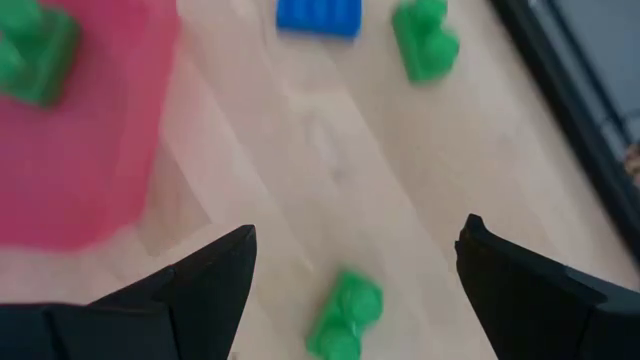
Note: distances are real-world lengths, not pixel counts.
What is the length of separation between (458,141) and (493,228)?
7.8 cm

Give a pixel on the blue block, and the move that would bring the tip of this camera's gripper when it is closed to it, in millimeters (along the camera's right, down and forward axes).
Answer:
[320, 15], offset (-11, -141, 128)

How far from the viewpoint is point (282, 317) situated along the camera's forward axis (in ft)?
0.773

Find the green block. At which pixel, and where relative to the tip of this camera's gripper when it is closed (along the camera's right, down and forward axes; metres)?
[344, 315], offset (0.005, 0.071, 0.108)

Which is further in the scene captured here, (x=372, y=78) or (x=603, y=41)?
(x=603, y=41)

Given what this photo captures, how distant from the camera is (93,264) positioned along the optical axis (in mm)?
218

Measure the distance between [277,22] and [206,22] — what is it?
0.181 feet

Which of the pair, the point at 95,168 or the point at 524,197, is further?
the point at 524,197

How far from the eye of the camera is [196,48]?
0.791 feet

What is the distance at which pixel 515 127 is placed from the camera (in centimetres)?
27.8

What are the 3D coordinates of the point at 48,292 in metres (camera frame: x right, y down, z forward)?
(-0.182, 0.074, 0.213)

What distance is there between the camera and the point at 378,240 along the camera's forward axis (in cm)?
25.2

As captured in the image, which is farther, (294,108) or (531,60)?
(531,60)

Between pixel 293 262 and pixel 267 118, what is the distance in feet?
0.362

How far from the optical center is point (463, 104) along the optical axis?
0.272m

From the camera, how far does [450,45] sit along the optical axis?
0.762ft

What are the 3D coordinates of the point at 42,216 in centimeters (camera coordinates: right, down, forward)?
(-18.8, 2.3, 21.5)

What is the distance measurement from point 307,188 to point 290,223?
0.029 m

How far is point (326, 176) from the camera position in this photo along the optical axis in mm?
249
